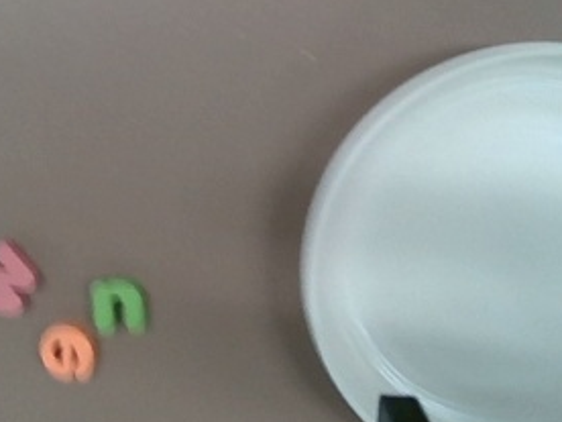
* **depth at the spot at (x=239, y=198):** 37.1 centimetres
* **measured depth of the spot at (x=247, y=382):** 39.2 centimetres
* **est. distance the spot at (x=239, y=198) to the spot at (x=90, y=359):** 10.7 centimetres
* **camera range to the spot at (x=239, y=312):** 38.4 centimetres
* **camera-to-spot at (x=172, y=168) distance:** 36.7 centimetres
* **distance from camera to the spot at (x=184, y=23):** 35.1 centimetres
